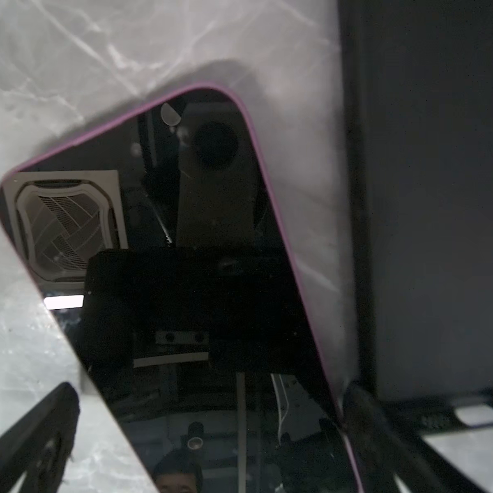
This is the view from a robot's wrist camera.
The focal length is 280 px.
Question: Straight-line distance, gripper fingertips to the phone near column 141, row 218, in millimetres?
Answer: roughly 60 mm

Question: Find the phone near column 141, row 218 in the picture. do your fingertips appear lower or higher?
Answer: lower

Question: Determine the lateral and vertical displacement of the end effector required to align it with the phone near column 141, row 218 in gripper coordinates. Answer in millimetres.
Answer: left by 18 mm and up by 55 mm

